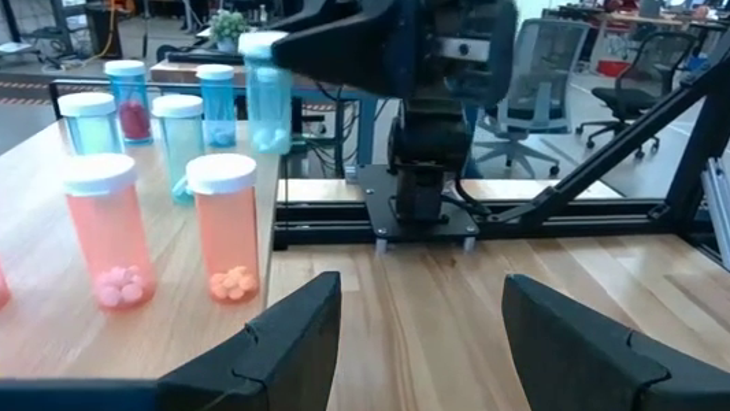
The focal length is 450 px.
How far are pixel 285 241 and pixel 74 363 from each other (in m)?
0.347

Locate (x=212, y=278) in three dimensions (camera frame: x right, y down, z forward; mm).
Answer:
(-65, 32, 195)

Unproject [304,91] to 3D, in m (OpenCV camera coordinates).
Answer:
(-0.187, -0.357, 1.413)

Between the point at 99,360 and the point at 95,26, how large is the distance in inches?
225.73

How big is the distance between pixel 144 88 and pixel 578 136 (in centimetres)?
370.3

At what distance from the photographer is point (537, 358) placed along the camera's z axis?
8.5 centimetres

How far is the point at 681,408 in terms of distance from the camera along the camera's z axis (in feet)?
0.162

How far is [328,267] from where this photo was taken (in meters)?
0.477

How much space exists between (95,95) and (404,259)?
0.332 metres

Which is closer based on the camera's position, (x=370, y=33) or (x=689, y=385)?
(x=689, y=385)

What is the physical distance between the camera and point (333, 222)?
531 millimetres

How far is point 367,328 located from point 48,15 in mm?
5646

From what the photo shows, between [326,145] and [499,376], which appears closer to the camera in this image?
[499,376]

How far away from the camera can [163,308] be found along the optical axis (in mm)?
192

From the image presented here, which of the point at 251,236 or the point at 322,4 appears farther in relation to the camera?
the point at 322,4

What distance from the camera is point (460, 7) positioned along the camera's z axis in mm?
280

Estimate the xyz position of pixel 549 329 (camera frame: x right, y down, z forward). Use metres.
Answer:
(0.035, 0.023, 0.080)

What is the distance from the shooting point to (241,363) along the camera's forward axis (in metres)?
0.062

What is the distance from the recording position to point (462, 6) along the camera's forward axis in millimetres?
280

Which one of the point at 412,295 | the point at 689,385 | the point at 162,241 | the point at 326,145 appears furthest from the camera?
the point at 326,145

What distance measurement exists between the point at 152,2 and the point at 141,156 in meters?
5.584

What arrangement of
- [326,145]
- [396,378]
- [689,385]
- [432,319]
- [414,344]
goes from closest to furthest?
1. [689,385]
2. [396,378]
3. [414,344]
4. [432,319]
5. [326,145]

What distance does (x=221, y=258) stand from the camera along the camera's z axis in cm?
18.9
